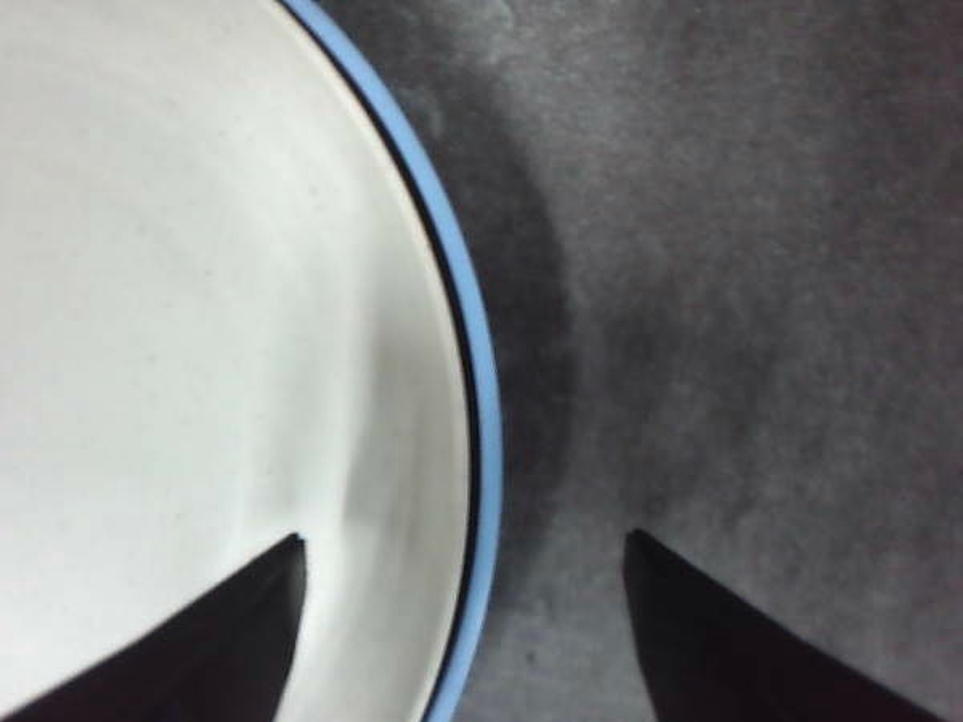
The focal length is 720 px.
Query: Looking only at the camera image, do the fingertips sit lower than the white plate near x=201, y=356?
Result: Yes.
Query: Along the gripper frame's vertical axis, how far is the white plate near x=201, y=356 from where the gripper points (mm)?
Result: It's 24 millimetres up in the gripper's frame.
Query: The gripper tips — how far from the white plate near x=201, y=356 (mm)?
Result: Estimated at 68 millimetres.
